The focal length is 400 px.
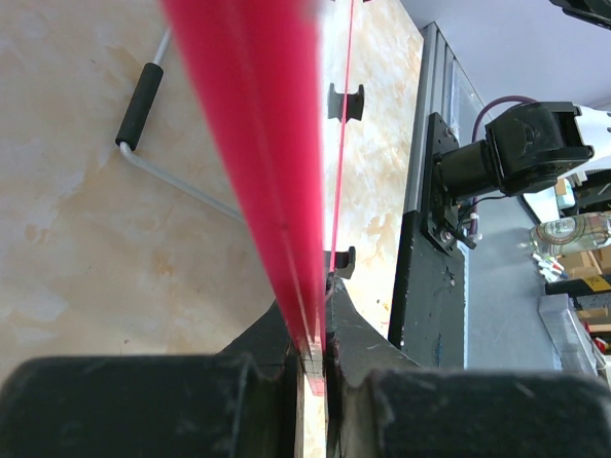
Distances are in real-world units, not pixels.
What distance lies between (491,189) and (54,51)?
1.362ft

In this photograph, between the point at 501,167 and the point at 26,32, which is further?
the point at 501,167

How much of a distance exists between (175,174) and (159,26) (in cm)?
8.8

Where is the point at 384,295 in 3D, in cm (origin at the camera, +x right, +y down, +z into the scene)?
(6.8, 5.7, 34.6)

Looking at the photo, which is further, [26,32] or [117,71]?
[117,71]

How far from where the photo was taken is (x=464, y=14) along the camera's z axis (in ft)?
1.827

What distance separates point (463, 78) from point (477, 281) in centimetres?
32.2

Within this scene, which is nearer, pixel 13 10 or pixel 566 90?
pixel 13 10

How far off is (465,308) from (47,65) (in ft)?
1.444

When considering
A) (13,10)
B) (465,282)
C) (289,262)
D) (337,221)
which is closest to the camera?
(289,262)

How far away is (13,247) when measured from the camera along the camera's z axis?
0.158 m

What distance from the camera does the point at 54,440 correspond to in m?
0.030

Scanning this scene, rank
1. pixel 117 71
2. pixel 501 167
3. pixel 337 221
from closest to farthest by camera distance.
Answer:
pixel 117 71
pixel 337 221
pixel 501 167

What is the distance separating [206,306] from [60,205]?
85 mm

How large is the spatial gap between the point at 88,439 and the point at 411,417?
0.97 inches

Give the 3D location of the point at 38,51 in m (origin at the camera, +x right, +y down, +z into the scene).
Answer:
(-0.119, -0.079, 0.178)

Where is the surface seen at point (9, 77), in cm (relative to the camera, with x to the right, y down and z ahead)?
(-12.4, -6.4, 16.8)

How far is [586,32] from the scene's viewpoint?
547mm

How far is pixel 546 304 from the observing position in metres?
0.659

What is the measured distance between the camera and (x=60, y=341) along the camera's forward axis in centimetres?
16.3

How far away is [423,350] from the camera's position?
368 millimetres

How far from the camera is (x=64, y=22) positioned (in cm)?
18.9

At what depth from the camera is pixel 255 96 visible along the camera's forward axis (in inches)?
1.77
